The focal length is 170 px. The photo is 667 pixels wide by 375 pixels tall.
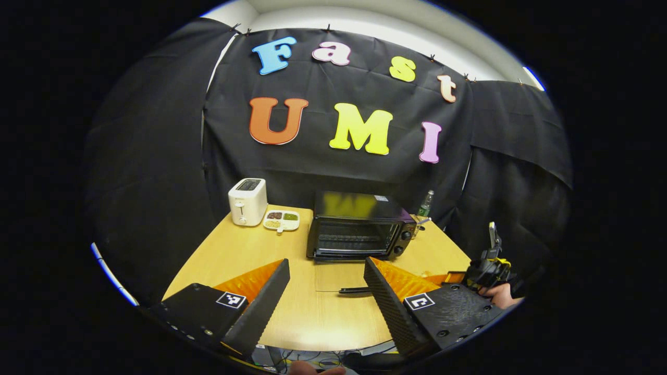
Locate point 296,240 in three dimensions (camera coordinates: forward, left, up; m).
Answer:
(0.556, 0.125, -0.196)

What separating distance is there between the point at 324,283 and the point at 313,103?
0.88 metres

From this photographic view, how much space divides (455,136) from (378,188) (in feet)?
2.25

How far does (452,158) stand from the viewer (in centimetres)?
87.5

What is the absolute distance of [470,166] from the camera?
2.831 ft

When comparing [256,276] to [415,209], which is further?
[415,209]

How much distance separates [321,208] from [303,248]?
0.603 ft

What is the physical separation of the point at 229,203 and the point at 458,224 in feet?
5.08

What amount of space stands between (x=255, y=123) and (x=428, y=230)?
1061 mm

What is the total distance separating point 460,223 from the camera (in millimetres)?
934

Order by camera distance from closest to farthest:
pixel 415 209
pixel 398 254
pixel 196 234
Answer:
pixel 398 254 → pixel 196 234 → pixel 415 209

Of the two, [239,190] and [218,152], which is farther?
[218,152]

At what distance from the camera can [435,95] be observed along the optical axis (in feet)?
2.45

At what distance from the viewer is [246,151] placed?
754 mm

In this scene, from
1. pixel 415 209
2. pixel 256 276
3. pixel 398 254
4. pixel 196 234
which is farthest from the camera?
pixel 415 209

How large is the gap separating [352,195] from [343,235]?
0.539 feet

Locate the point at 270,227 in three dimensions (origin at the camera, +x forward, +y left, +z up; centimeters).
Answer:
(58.2, 23.3, -15.3)

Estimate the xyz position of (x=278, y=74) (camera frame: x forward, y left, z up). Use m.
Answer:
(0.636, 0.284, 0.704)

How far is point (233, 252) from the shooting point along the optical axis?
421mm

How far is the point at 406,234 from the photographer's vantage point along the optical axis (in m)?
0.45

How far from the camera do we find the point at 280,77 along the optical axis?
648 millimetres

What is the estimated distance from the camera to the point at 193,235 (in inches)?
23.84

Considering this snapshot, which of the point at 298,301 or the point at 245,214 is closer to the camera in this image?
the point at 298,301
